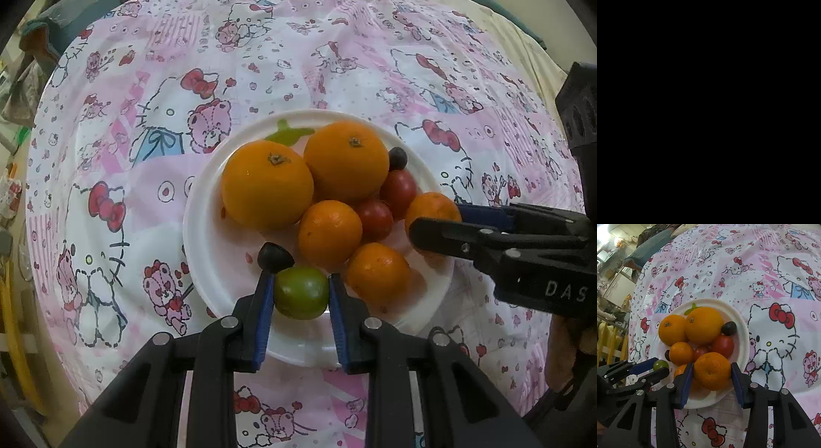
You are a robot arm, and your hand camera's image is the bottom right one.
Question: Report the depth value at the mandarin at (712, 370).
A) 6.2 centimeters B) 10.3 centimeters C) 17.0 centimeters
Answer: B)

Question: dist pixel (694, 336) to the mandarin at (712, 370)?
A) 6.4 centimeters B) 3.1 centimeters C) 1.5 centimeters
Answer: A)

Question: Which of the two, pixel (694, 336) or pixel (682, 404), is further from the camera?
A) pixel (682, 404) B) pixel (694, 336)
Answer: B)

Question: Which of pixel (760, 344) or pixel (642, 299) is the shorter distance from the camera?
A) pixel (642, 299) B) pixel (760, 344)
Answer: B)

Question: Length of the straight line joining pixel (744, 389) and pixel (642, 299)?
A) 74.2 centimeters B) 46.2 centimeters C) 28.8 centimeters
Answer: B)

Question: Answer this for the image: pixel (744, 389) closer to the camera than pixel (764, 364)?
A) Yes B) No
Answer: A)

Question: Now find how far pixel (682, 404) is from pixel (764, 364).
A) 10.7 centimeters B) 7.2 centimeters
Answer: A)

